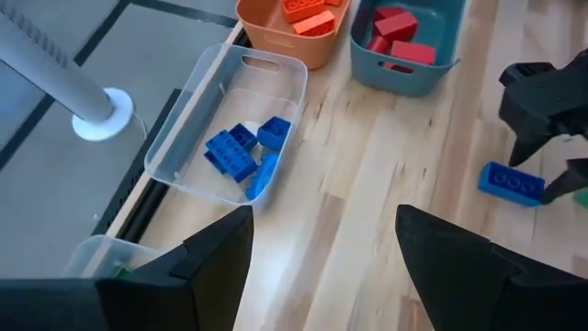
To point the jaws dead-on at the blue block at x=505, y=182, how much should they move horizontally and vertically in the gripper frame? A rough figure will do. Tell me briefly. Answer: You'd move 244 mm right and 84 mm down.
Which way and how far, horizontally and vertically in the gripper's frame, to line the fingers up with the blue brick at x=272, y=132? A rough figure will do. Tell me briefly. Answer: Shift 43 mm left and 34 mm down.
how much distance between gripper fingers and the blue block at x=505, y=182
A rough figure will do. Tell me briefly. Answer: 350 mm away.
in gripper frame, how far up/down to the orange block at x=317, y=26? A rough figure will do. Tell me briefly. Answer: Shift 105 mm up.
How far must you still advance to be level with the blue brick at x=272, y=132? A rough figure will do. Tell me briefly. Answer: Still 286 mm.
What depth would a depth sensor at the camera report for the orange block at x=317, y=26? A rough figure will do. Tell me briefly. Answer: Looks like 455 mm.
